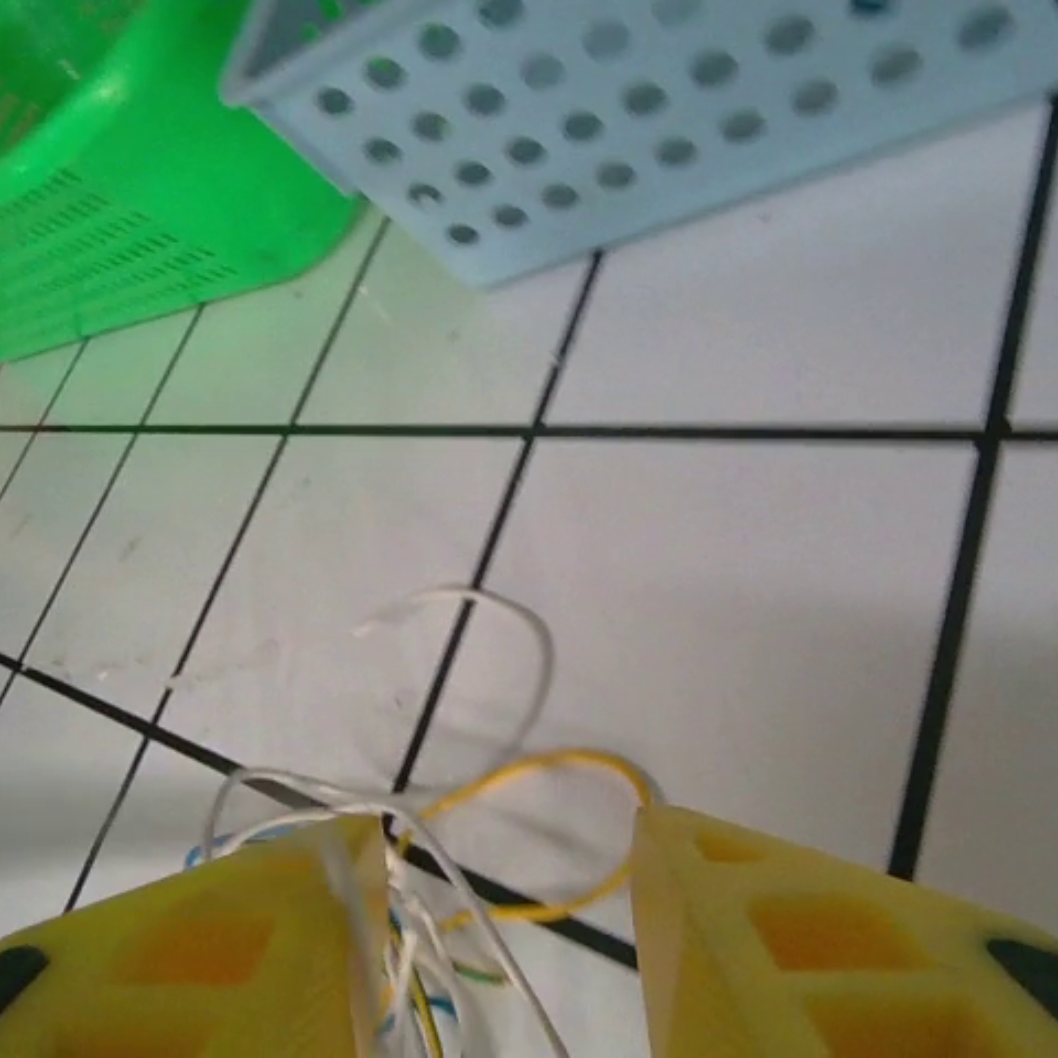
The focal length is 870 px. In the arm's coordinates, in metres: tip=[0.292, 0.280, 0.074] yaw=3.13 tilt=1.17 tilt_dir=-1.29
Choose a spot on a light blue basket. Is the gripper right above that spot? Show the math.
Light blue basket: pixel (527, 133)
Where the gripper would land: (735, 946)
Error right in the image ≈ 0.002 m
Error up in the image ≈ 0.156 m
Image right, in the arm's axes = (cos(yaw), sin(yaw)) = (cos(3.13), sin(3.13)) = (-1.000, 0.012)
Image up, in the arm's axes = (-sin(yaw), cos(yaw)) = (-0.012, -1.000)
Move = error right · image right + error up · image up = 0.002 · (-1.000, 0.012) + 0.156 · (-0.012, -1.000) = (-0.004, -0.156) m
New position = tip + move = (0.292, 0.280) + (-0.004, -0.156) = (0.288, 0.124) m
Length of the move = √((-0.004)² + (-0.156)²) = 0.156 m
Lined up (within 0.02 m)? 0.156 ≥ 0.02, so no
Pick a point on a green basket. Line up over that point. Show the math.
Green basket: pixel (54, 188)
Where the gripper would land: (735, 946)
Error right in the image ≈ -0.136 m
Error up in the image ≈ 0.207 m
Image right, in the arm's axes = (cos(yaw), sin(yaw)) = (cos(3.13), sin(3.13)) = (-1.000, 0.012)
Image up, in the arm's axes = (-sin(yaw), cos(yaw)) = (-0.012, -1.000)
Move = error right · image right + error up · image up = -0.136 · (-1.000, 0.012) + 0.207 · (-0.012, -1.000) = (0.134, -0.209) m
New position = tip + move = (0.292, 0.280) + (0.134, -0.209) = (0.426, 0.071) m
Length of the move = √(0.134² + (-0.209)²) = 0.248 m
Lined up before the move (within 0.02 m)? 0.248 ≥ 0.02, so no
